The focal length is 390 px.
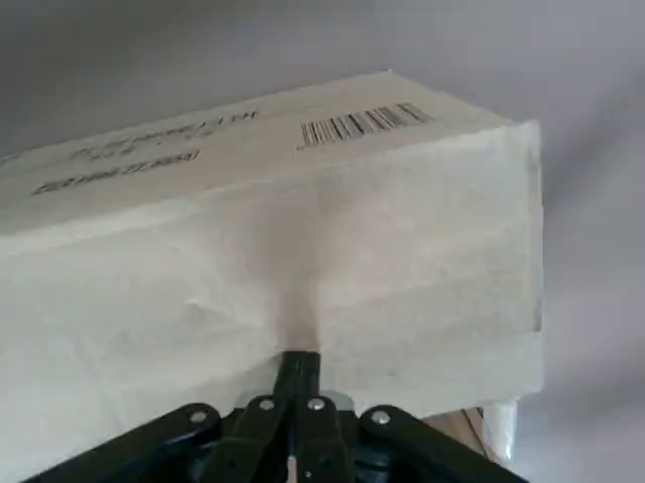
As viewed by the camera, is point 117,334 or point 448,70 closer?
point 117,334

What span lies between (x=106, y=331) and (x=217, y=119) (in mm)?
162

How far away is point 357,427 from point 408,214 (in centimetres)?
6.8

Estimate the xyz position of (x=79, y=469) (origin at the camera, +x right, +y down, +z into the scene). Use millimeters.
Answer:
(-53, 48, 84)

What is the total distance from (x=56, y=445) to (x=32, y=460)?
0.015 meters

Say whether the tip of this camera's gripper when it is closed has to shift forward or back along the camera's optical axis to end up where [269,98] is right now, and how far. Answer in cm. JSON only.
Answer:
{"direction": "forward", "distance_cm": 14.1}

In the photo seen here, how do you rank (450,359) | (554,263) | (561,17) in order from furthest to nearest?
(554,263), (561,17), (450,359)

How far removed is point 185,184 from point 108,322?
5.7 centimetres

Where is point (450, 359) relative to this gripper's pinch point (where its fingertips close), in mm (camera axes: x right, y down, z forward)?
(59, -5, 1)

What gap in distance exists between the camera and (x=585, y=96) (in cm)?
33.2

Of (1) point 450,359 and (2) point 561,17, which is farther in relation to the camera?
(2) point 561,17

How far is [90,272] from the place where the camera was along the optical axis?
13.2 cm

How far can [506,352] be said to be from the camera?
158 mm

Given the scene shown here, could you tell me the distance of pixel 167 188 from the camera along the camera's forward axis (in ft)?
0.451

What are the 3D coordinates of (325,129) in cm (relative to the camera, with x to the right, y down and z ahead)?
(0.0, -5.1, 17.0)

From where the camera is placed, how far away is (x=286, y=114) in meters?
0.221

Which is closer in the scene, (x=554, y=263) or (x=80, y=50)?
(x=80, y=50)

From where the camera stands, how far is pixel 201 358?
0.149m

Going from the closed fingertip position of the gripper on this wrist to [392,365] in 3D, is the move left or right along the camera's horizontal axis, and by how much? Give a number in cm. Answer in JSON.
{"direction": "right", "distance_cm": 3.6}

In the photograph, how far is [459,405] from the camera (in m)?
0.167

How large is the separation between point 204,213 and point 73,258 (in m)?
0.047

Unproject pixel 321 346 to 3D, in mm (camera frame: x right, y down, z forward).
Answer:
(-1, 38, 150)

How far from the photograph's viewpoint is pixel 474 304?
14.7cm

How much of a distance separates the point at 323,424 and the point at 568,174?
0.372 m

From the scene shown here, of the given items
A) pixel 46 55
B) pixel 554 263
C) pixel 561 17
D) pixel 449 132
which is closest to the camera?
pixel 449 132

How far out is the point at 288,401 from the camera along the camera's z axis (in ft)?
0.378

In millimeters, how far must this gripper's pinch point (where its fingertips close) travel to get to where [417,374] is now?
46
